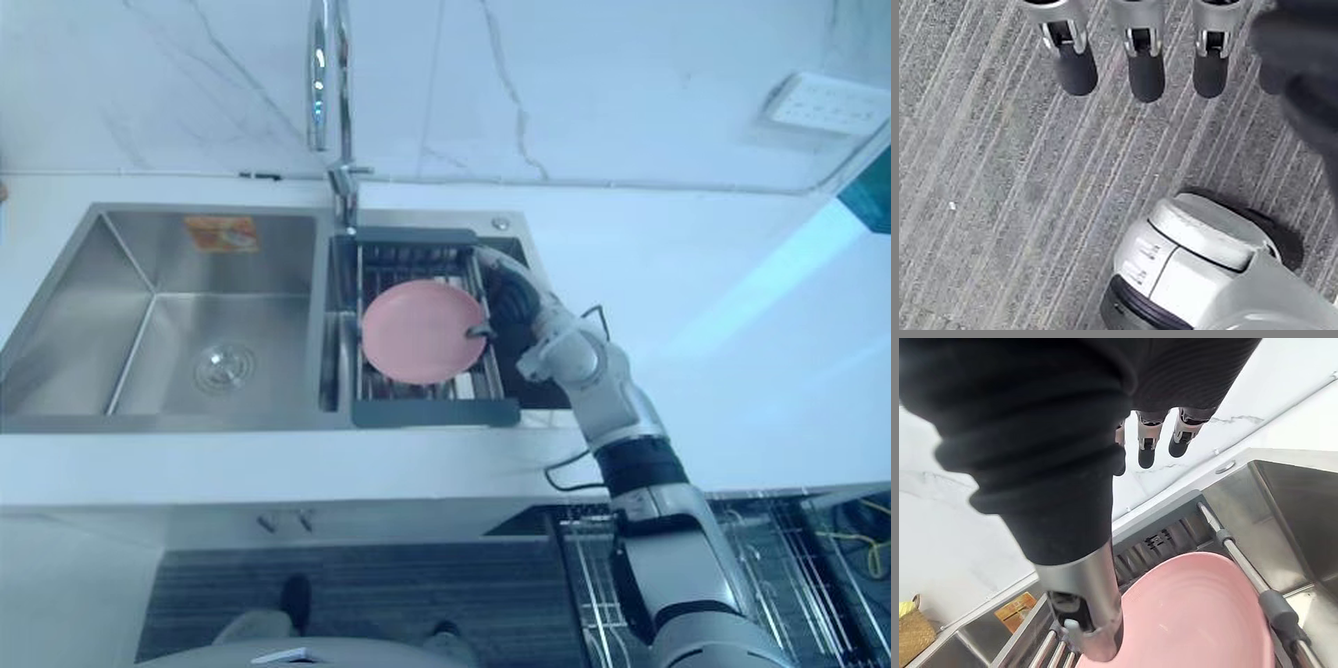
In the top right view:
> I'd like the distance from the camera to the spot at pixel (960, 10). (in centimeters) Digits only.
63.1
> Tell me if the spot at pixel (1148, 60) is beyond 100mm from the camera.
yes
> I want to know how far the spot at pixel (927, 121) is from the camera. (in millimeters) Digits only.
650
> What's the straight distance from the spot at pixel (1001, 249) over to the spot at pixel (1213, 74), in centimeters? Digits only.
51.2
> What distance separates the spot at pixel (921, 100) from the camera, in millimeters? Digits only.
650
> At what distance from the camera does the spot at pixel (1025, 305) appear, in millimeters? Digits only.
635
